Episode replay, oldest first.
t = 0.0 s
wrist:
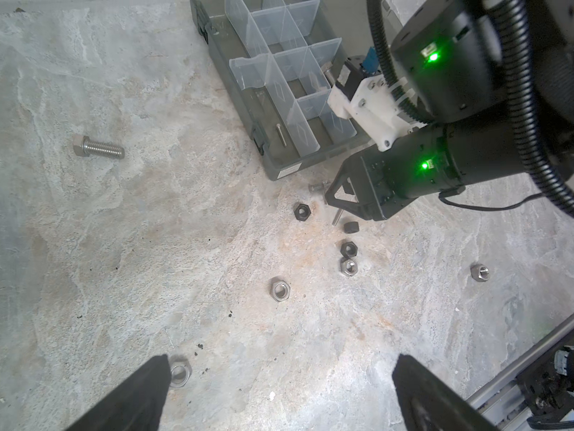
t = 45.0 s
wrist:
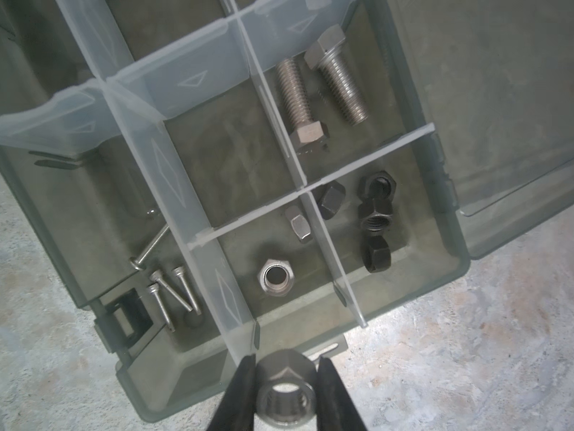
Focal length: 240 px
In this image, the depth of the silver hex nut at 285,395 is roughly 8.3 cm.
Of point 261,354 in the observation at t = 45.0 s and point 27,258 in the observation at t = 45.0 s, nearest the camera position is point 261,354 in the observation at t = 45.0 s.
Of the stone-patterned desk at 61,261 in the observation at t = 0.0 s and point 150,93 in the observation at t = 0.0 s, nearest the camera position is the stone-patterned desk at 61,261 in the observation at t = 0.0 s.
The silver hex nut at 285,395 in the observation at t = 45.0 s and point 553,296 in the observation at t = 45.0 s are 23.2 cm apart.
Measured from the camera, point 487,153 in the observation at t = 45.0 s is 17.3 cm away.
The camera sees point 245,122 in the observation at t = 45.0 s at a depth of 16.0 cm.
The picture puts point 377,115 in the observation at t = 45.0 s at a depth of 16.5 cm.
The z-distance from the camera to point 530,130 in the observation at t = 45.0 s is 17.4 cm.
